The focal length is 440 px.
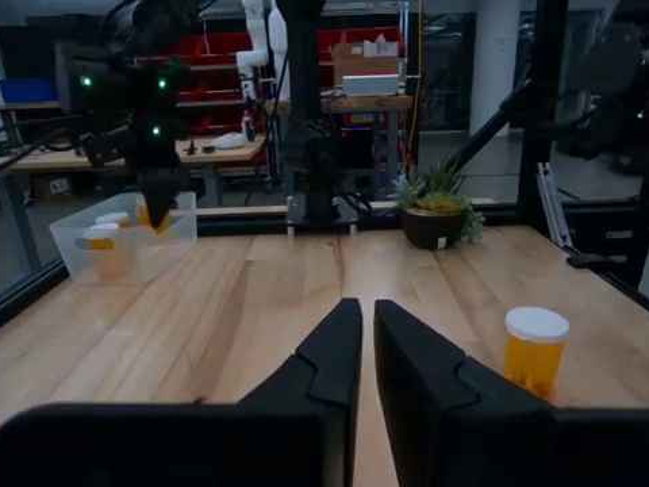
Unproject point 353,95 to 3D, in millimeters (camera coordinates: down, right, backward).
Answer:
(-773, 152, -2288)

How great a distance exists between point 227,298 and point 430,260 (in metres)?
0.286

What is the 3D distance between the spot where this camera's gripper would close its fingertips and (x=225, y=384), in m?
0.313

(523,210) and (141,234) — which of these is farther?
(523,210)

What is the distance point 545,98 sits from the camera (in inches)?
26.80

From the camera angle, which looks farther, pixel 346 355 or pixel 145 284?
pixel 145 284

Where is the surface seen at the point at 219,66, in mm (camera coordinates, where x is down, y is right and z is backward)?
(-1360, -807, -3392)

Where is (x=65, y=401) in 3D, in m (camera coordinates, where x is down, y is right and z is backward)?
(0.134, -0.220, -0.373)

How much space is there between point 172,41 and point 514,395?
578 millimetres

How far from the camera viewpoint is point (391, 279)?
1.876ft

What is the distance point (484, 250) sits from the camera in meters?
0.648

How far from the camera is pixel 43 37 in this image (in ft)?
11.946

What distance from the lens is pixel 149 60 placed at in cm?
53.6

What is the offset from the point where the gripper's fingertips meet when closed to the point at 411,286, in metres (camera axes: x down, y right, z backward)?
(0.034, 0.098, -0.442)

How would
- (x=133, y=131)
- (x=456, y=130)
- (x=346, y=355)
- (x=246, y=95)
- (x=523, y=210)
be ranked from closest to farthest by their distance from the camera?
(x=346, y=355) → (x=133, y=131) → (x=523, y=210) → (x=246, y=95) → (x=456, y=130)

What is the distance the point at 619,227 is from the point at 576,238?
0.269 ft

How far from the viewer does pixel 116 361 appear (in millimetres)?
426

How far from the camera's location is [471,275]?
569 millimetres

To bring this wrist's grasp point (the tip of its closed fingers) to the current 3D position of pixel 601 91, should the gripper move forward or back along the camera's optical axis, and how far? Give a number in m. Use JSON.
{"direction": "forward", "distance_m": 0.297}

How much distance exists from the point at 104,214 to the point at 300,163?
12.33 inches

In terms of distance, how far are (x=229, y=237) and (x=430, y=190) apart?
0.347m

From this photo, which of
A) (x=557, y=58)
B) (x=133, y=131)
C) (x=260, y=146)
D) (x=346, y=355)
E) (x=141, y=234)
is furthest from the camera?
(x=260, y=146)

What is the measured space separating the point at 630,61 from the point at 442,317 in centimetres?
30.3

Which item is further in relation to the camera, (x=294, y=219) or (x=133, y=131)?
(x=294, y=219)

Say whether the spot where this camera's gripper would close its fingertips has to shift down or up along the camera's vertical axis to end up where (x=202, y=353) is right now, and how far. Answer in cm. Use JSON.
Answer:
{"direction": "down", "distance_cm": 8.8}

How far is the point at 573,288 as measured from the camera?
522 millimetres

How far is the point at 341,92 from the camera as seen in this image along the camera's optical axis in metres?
2.314
